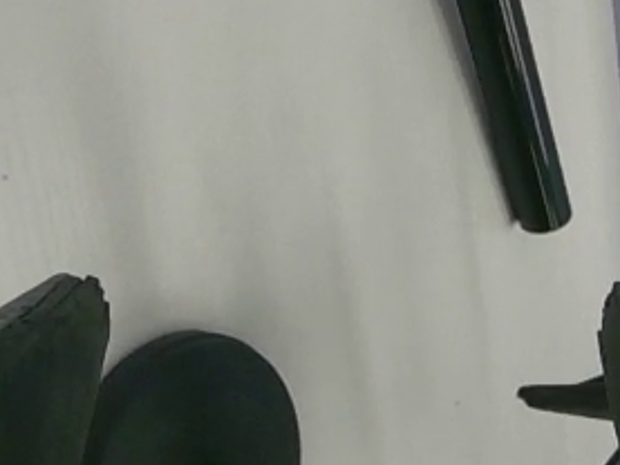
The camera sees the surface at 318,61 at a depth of 40.7 centimetres.
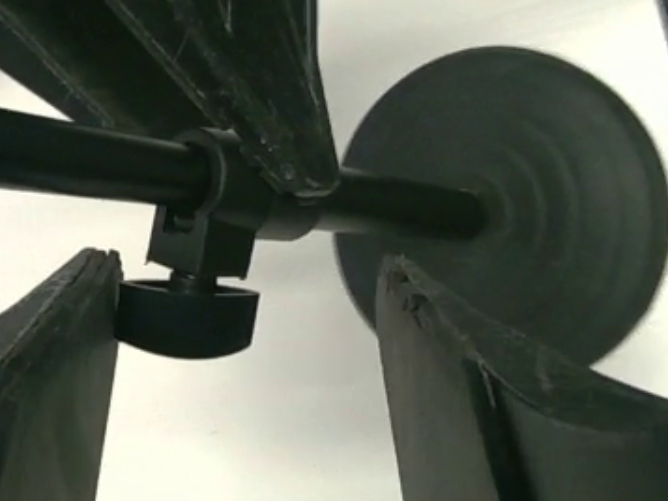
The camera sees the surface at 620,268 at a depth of 22.6 centimetres.
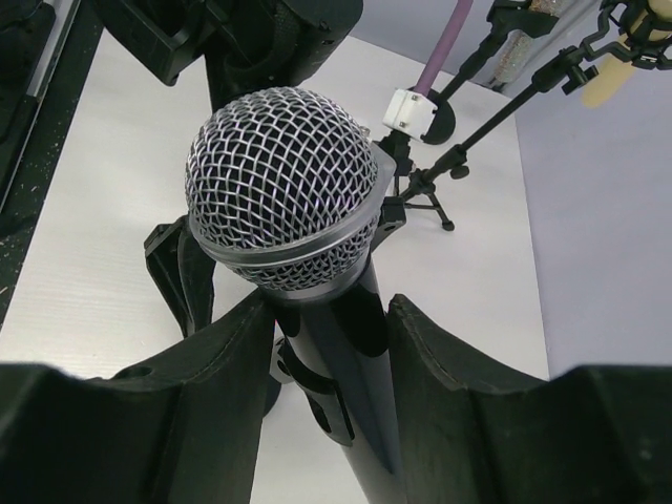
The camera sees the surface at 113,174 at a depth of 47.2 centimetres.
